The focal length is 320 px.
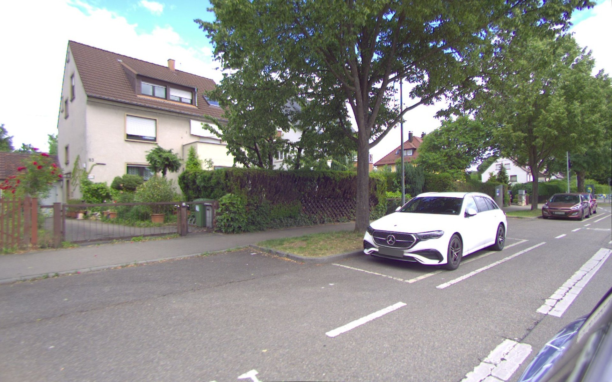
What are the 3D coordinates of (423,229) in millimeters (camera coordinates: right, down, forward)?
(2302, 777, 5997)

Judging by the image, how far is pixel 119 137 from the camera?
1902cm

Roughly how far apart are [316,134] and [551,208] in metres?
14.7

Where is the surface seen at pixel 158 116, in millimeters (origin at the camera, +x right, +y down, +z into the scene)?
(-9385, -4459, 20662)

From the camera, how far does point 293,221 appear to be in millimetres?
12081

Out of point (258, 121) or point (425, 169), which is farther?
point (425, 169)

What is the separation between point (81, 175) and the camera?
1762 centimetres

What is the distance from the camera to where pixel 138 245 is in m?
8.03

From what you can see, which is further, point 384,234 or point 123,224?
point 123,224

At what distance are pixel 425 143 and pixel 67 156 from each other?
86.7ft

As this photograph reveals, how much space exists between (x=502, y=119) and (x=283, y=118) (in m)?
19.8

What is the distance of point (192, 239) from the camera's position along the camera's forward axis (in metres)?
8.99

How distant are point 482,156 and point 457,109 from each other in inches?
586

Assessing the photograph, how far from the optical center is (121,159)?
1910 cm

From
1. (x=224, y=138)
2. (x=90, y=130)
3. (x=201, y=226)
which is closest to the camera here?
(x=201, y=226)

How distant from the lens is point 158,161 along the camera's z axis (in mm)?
14499

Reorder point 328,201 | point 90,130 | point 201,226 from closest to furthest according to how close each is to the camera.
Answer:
1. point 201,226
2. point 328,201
3. point 90,130

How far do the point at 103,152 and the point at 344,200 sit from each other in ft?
46.8

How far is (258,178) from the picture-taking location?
1117cm

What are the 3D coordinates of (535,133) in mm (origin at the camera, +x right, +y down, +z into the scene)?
(17530, -3894, 23727)

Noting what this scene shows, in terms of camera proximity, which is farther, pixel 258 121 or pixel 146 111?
pixel 146 111

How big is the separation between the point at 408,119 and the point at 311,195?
4.58m

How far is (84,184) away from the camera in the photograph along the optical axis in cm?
1770
